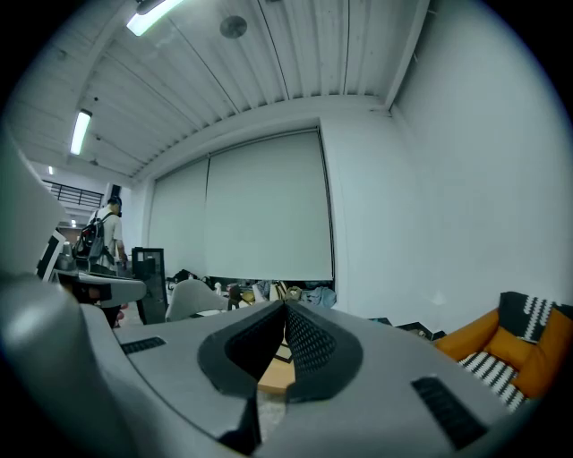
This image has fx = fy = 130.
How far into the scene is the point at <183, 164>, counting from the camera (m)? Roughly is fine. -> About 2.0 m.
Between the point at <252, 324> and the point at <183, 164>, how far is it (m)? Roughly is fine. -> About 3.1 m.
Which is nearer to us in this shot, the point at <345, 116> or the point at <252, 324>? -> The point at <252, 324>.
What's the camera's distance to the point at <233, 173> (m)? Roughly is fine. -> About 1.8 m.
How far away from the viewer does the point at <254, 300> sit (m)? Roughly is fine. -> About 1.4 m.
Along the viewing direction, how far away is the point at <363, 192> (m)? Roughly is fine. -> About 1.3 m.
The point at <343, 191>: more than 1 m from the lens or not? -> Yes.
